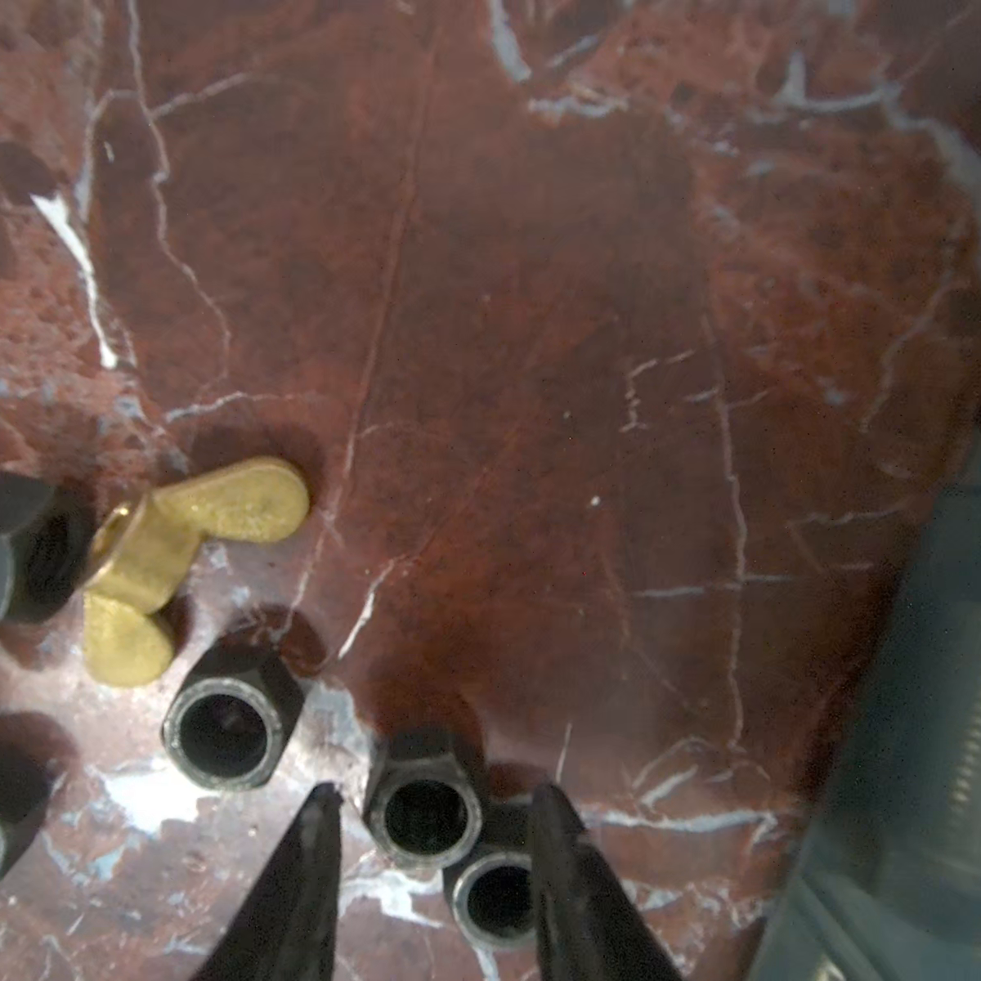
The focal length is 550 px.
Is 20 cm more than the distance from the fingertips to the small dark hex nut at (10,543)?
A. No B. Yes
B.
